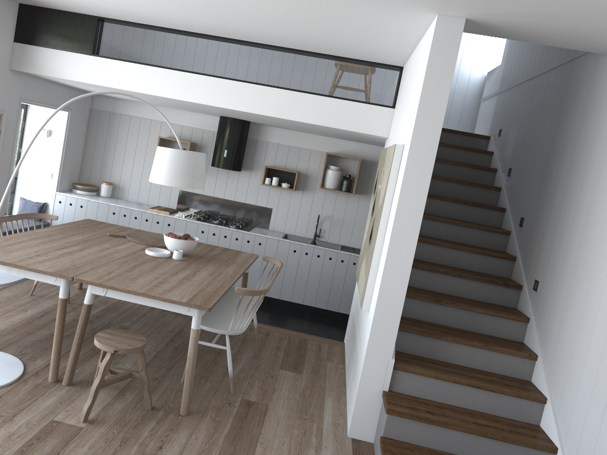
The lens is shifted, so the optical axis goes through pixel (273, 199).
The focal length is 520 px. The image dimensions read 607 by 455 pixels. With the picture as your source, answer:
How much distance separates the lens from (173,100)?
5603 mm

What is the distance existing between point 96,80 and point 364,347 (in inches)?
151

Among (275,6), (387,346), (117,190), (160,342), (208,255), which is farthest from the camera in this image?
(117,190)

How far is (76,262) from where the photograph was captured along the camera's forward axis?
381 centimetres

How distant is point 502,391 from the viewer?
341cm

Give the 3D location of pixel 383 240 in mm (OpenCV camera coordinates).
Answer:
(787, 296, 3745)

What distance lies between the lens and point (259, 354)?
470cm

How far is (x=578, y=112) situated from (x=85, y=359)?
161 inches

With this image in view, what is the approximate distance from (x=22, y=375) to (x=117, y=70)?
315 cm

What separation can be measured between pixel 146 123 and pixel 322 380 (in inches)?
178

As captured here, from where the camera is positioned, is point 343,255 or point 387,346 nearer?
point 387,346

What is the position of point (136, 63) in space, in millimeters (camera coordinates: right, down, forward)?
(-1412, -1405, 5394)

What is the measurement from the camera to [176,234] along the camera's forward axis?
4796mm

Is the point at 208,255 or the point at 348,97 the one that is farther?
the point at 348,97

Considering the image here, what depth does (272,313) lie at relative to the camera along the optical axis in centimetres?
647

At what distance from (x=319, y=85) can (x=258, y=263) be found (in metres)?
2.54

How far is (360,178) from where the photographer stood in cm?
706

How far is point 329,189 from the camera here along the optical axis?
6.83 m

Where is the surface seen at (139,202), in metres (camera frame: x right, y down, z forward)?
(-1.91, 0.05, 7.47)

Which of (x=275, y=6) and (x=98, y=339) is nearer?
(x=98, y=339)

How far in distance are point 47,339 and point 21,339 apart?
19cm

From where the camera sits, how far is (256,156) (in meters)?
7.21

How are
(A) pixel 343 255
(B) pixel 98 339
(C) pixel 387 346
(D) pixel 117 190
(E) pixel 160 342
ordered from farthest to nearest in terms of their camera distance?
(D) pixel 117 190, (A) pixel 343 255, (E) pixel 160 342, (C) pixel 387 346, (B) pixel 98 339
